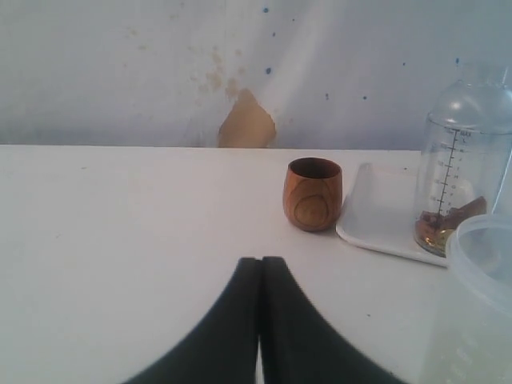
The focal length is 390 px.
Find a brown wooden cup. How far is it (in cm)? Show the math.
Pixel: (312, 194)
Edge pixels: (283, 195), (342, 195)
Span in pixels = 342 - 283 = 59 px
Physical span ≈ 6.1 cm
Distance = focal length · physical span / span in pixels = 390 · 6.1 / 59 = 40.3 cm
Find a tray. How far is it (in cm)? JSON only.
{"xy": [376, 217], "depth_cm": 44.9}
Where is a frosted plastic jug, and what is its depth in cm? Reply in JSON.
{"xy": [480, 297], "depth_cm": 20.0}
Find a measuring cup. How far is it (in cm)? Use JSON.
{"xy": [460, 171], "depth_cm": 34.6}
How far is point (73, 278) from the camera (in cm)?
34.8
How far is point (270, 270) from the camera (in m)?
0.104
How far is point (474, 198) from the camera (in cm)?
35.2
